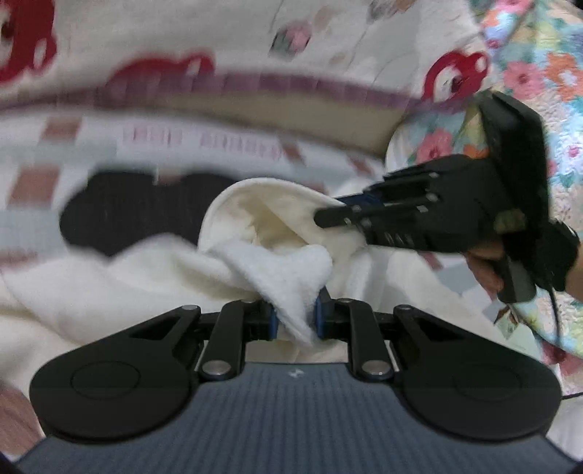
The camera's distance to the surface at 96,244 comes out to 20.6 centimeters.
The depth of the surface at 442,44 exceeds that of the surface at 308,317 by 37.0 centimeters.
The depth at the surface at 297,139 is 57.0 centimeters.
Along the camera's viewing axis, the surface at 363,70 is 49.9 centimeters out.
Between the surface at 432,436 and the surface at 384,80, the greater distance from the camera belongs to the surface at 384,80.
